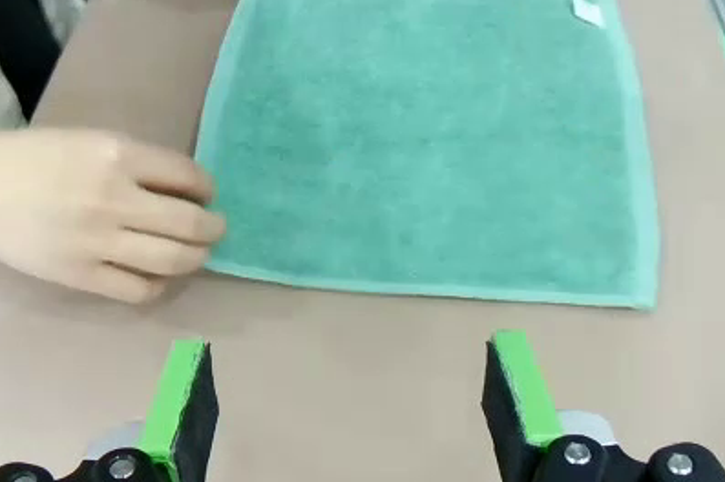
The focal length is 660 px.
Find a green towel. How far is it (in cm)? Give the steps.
Position in the image: (420, 128)
Edges: (203, 113), (646, 138)
Size in the image = sqrt((646 - 203)^2 + (138 - 113)^2) = 444 px
Real size: about 34.2 cm
Depth = focal length * real size / size in the image = 660 * 34.2 / 444 = 50.8 cm
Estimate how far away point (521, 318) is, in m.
0.406
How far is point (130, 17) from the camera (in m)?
0.584
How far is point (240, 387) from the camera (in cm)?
39.4
